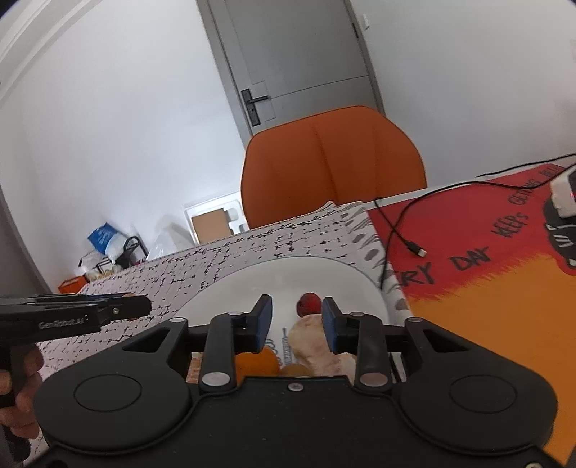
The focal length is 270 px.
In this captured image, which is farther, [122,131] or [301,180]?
[122,131]

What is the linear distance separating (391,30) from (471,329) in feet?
4.356

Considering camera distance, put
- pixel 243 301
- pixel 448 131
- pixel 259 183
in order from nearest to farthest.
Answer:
pixel 243 301, pixel 259 183, pixel 448 131

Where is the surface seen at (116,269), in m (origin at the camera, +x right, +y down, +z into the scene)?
(-1.392, 0.251, 1.735)

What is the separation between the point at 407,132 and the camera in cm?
127.3

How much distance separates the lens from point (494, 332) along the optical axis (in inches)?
6.60

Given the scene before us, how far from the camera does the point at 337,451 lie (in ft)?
0.117

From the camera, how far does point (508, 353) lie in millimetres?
145

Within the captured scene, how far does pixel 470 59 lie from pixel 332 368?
891 mm

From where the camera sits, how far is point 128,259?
172.6cm

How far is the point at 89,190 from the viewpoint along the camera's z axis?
1.629 m

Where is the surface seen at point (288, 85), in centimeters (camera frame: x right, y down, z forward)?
(-4.1, -90.3, 141.9)

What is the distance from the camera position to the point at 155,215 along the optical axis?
5.784 feet

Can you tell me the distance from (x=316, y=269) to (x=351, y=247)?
86 mm

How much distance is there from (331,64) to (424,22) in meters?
0.789

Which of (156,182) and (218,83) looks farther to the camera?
(156,182)

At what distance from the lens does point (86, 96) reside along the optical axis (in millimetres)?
1308

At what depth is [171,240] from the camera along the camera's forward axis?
1.612 meters

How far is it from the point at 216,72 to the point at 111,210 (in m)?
1.285

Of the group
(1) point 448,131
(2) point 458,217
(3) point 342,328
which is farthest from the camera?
(1) point 448,131

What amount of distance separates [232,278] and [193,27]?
173.6cm

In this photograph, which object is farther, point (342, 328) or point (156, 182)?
point (156, 182)

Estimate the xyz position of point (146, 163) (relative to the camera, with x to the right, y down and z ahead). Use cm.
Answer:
(-102.6, -50.4, 159.4)
